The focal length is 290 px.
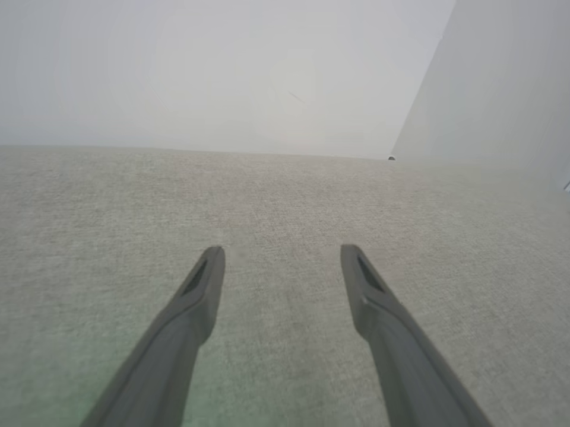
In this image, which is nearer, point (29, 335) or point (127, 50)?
point (29, 335)

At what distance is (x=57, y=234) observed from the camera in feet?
0.514

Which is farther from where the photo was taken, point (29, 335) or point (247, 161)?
point (247, 161)

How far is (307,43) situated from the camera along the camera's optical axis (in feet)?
1.469

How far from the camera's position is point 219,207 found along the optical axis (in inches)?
7.94

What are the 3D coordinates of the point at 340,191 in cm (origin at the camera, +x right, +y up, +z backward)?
(4.9, 2.0, -25.5)

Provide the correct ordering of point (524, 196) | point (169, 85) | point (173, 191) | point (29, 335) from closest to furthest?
point (29, 335), point (173, 191), point (524, 196), point (169, 85)

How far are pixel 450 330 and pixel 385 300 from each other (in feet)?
0.335

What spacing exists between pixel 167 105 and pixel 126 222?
32.9cm

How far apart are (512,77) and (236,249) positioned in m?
0.865

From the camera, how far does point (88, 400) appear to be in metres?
0.100

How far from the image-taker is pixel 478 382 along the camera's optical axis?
134 mm

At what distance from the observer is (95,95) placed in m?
0.400

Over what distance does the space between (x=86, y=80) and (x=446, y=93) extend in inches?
28.14

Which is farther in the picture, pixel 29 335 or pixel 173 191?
pixel 173 191

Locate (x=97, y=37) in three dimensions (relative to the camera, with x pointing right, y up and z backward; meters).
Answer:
(-0.240, 0.226, -0.359)

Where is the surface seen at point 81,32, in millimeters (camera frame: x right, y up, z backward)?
(-256, 227, -350)

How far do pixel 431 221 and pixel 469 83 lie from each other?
0.620 metres

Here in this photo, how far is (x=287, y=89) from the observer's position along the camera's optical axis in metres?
0.485

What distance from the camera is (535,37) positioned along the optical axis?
63.5 cm

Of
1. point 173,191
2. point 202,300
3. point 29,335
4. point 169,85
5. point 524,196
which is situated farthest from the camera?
point 169,85

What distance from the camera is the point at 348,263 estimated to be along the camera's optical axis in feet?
0.319

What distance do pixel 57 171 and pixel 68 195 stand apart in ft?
0.132
